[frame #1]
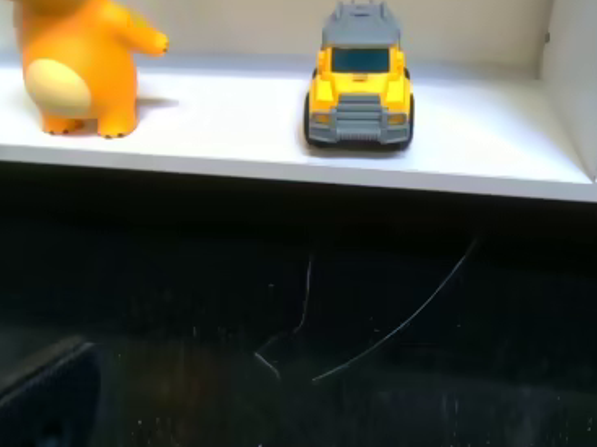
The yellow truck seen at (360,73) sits 0.28 meters from the camera.
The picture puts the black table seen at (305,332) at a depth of 0.31 meters.
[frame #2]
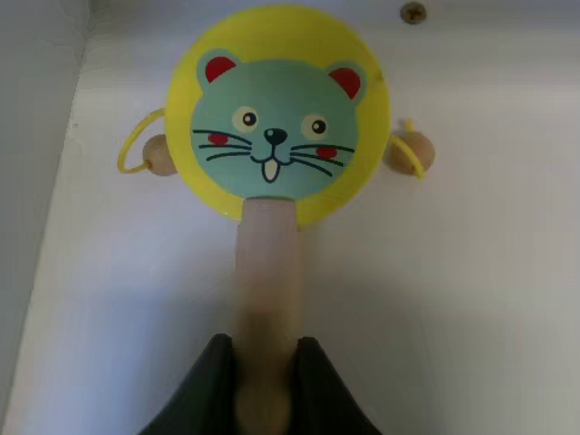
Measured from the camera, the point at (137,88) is 0.12 meters away.
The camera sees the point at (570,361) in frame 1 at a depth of 0.29 meters.
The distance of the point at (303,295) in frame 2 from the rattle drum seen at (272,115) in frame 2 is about 0.05 meters.
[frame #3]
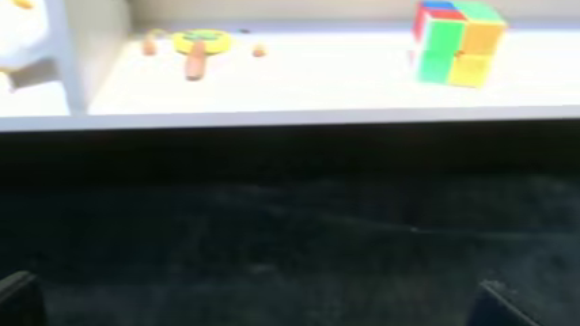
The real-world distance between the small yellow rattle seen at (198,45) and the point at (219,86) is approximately 0.07 meters.
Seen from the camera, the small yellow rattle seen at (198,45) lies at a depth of 0.37 meters.
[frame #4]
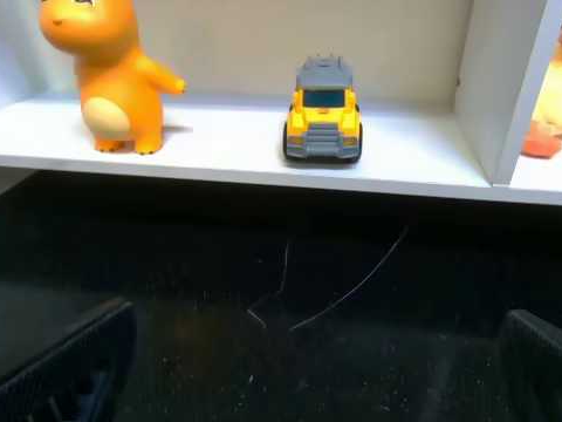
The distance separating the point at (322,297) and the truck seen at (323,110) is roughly 0.15 meters.
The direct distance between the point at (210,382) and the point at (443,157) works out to 0.25 meters.
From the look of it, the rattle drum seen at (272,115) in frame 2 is 0.09 meters from the camera.
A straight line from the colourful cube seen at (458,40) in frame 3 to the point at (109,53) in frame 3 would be 0.26 meters long.
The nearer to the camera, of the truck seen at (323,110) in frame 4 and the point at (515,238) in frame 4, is the truck seen at (323,110) in frame 4.
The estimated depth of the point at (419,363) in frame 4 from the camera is 0.25 meters.
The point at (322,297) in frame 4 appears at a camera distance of 0.31 meters.
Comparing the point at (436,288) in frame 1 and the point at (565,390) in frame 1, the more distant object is the point at (436,288) in frame 1.
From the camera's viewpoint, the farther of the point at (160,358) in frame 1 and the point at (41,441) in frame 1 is the point at (160,358) in frame 1.
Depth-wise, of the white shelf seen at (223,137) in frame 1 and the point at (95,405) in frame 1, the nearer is the point at (95,405) in frame 1.
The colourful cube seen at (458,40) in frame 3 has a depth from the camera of 0.32 meters.
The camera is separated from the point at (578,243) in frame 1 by 0.37 meters.
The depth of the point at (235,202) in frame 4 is 0.44 meters.
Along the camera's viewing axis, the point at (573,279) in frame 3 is 0.30 meters out.
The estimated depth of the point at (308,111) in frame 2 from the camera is 0.09 meters.
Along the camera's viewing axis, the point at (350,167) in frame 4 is 0.30 meters out.
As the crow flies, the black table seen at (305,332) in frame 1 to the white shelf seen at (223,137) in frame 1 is 0.13 meters.
